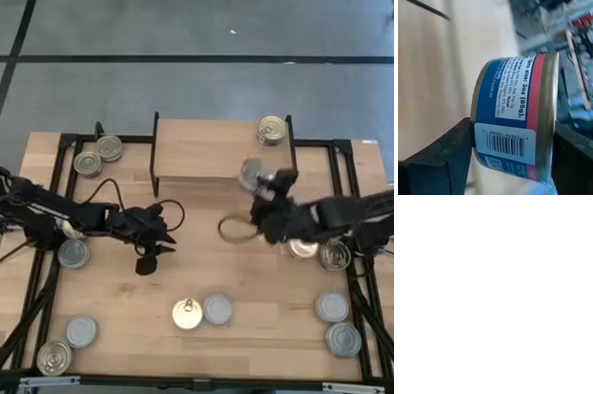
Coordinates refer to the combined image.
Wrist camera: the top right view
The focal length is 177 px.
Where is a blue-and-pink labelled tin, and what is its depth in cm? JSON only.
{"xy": [513, 115], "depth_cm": 8.5}
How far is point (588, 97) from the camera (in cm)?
251.4
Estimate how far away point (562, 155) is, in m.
0.077
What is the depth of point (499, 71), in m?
0.097
